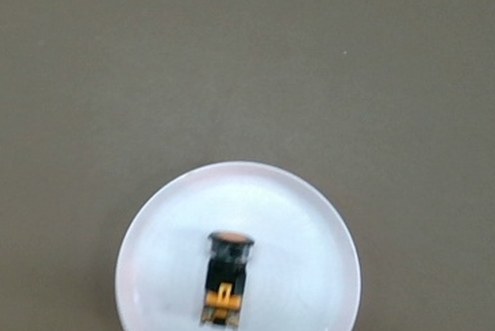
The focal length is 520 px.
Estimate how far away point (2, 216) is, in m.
0.42
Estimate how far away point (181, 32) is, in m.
0.41
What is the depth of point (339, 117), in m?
0.40
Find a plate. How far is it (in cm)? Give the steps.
Pixel: (304, 282)
Endpoints: (115, 284), (360, 284)
Size in pixels = 360 - 115 = 245 px
True size ≈ 18.4 cm
Distance = focal length · true size / size in pixels = 520 · 18.4 / 245 = 39.1 cm
